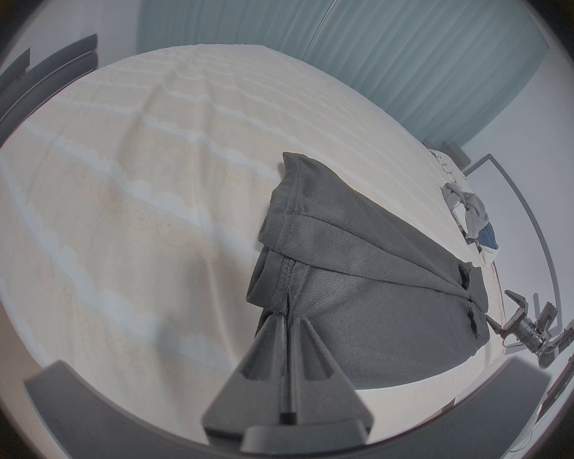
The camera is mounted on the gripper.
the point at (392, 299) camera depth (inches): 5.5
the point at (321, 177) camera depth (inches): 5.9
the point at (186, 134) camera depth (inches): 5.2
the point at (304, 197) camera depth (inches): 5.2
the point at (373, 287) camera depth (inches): 5.4
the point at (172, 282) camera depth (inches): 3.1
